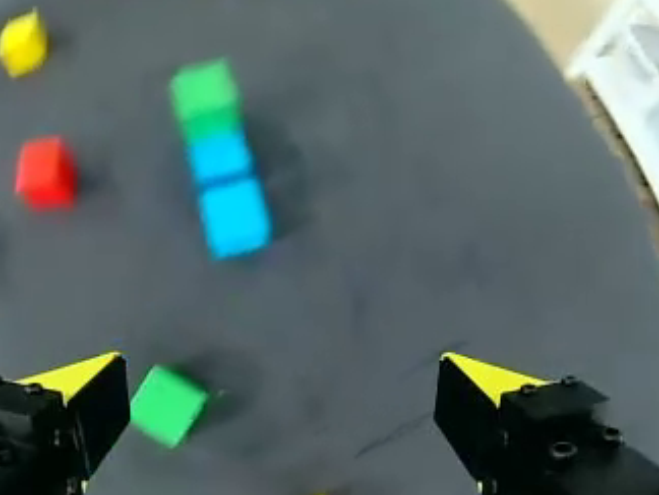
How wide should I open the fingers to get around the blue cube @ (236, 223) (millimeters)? 35mm.
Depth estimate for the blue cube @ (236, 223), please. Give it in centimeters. 22.9cm.
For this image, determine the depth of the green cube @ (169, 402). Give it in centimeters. 18.7cm.
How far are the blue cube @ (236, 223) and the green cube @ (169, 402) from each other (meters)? 0.100m.
